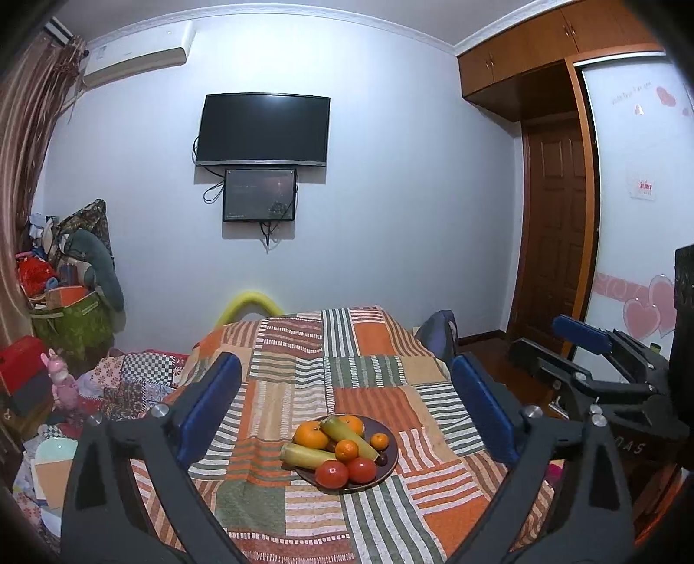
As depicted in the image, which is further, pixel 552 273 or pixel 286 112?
pixel 552 273

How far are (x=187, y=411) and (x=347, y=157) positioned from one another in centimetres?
158.9

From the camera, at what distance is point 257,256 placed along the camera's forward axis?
4.724 feet

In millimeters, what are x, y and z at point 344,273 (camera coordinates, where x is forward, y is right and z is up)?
(1620, -24, 38)

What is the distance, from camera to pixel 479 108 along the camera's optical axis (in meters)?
1.645

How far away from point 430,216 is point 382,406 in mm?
1453

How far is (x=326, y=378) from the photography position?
643 mm

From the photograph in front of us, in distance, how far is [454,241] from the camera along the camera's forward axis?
5.968 ft

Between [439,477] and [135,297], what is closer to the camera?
[439,477]

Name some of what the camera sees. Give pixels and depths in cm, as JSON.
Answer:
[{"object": "fruits", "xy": [343, 451], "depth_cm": 35.2}, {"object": "plate", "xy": [391, 456], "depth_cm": 38.9}]

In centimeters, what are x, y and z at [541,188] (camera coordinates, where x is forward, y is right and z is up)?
(166.5, 157.6, 74.9)

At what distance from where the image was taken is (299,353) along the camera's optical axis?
0.717 meters

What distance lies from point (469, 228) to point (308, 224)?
1196 mm

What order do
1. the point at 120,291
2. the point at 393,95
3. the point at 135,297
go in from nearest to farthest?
the point at 120,291, the point at 135,297, the point at 393,95

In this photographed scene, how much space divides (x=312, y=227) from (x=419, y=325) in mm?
1040

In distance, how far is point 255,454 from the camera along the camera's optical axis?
37.6cm

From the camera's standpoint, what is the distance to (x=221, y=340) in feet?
2.271

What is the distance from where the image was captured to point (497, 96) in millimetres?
1408
